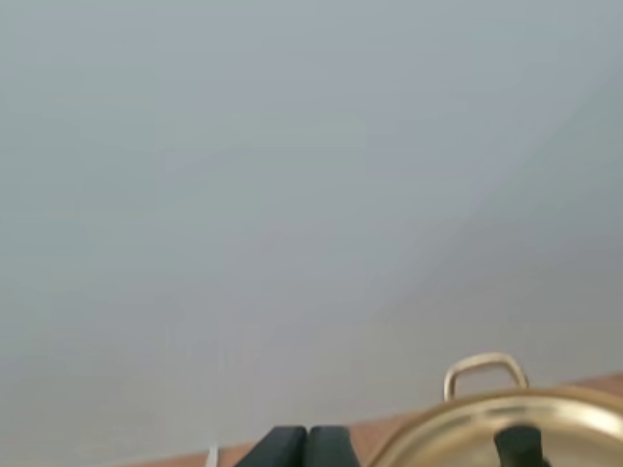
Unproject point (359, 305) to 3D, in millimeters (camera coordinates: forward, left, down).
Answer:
(485, -37, 55)

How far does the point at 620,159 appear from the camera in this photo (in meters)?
0.444

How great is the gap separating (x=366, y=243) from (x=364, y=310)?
54mm

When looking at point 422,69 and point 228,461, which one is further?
point 228,461

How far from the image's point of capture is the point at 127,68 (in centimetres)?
44.0

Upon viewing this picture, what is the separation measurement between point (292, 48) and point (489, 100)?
137mm

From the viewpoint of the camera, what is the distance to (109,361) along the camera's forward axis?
0.507 m

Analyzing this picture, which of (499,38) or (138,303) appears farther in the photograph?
(138,303)

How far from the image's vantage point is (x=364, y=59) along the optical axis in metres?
0.432

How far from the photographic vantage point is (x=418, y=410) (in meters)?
0.508

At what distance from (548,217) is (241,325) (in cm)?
24.5

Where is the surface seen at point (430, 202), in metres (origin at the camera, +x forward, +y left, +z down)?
(0.460, -0.086, -0.022)

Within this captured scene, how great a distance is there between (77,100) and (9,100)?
4.5 centimetres

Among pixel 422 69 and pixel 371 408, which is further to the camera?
pixel 371 408

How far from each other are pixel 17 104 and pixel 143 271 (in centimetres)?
13.7

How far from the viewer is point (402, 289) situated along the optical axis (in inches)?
18.87

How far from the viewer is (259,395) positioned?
511 millimetres

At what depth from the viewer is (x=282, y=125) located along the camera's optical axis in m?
0.447

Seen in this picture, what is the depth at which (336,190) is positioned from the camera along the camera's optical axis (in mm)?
460

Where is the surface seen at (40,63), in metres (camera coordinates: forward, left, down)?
(0.441, 0.174, -0.109)

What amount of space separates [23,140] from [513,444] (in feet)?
1.219
